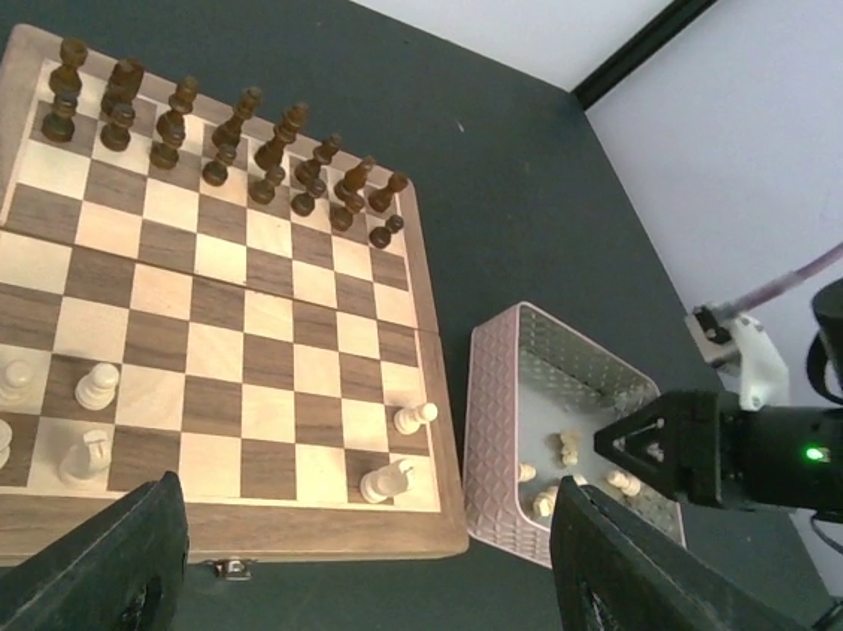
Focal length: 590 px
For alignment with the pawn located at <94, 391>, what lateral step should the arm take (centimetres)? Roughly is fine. left by 12 centimetres
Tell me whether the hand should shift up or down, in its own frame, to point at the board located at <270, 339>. down
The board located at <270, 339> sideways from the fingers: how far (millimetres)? left by 59 millimetres
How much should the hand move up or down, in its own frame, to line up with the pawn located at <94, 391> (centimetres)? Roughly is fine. down by 7 centimetres
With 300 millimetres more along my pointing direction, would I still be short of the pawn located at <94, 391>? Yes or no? no
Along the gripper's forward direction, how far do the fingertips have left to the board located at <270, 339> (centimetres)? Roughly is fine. 22 centimetres
